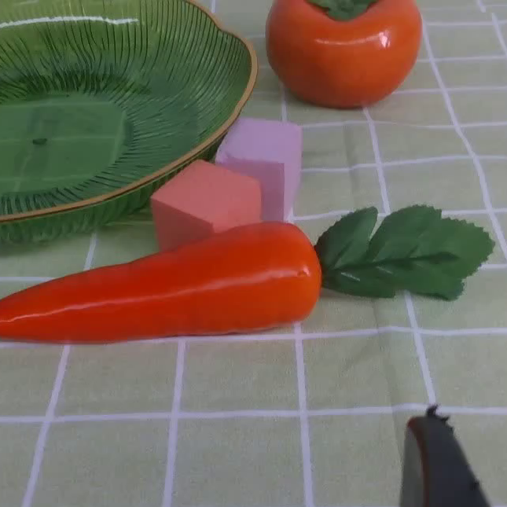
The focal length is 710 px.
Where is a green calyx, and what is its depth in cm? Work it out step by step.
Pixel: (426, 250)
Opposite edges: (315, 249), (489, 254)
Span in pixels = sqrt((489 - 315)^2 + (254 - 249)^2) = 174 px
Actual span: about 6.6 cm
Distance = focal length * actual span / span in pixels = 710 * 6.6 / 174 = 26.9 cm
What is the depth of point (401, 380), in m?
0.27
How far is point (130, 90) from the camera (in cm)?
44.6
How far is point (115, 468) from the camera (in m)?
0.25
